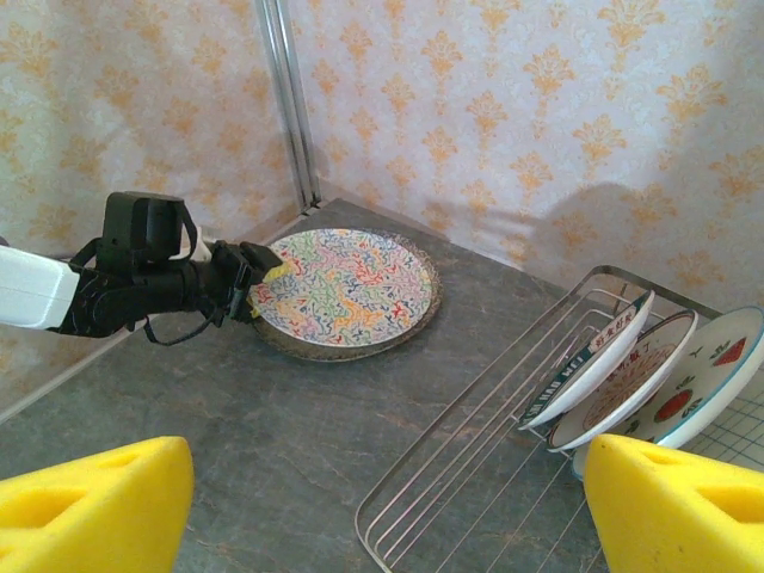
Which vertical direction in the image takes the gripper away from the dish rack seen at (475, 498), down or up? Answer: up
Left or right: which way does the smaller pale plate seen at (722, 358) travel to reach the dish rack seen at (475, 498) in this shot? Answer: left
Measured from the dish rack seen at (475, 498), is the smaller pale plate seen at (722, 358) up or down in the camera frame? Answer: up
